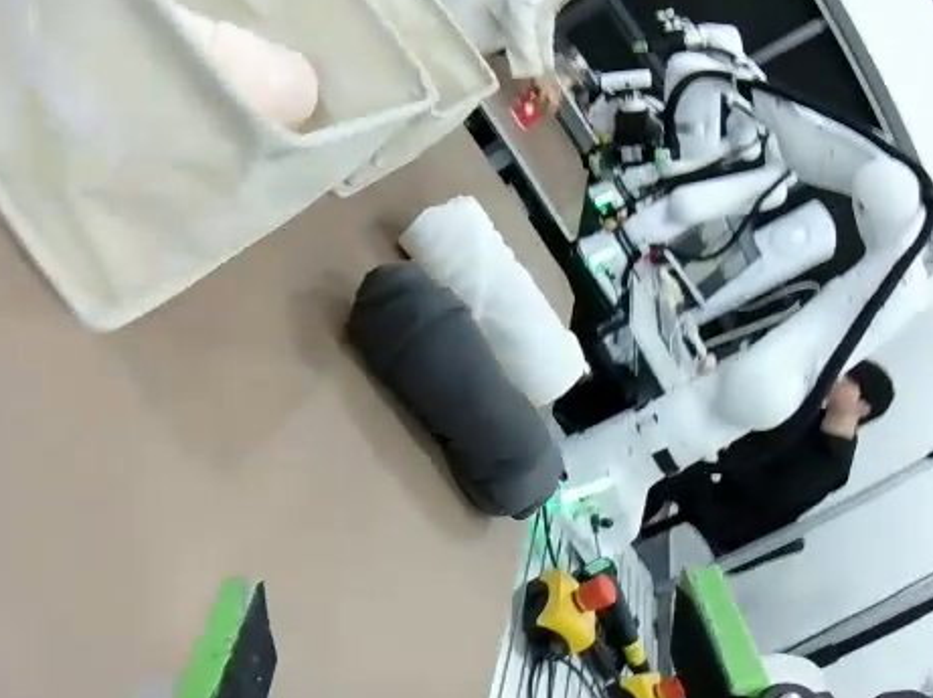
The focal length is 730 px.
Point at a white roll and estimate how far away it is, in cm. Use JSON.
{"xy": [452, 239], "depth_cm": 63.7}
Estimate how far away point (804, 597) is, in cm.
283.8
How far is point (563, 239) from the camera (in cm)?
196.5
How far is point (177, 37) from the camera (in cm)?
24.4
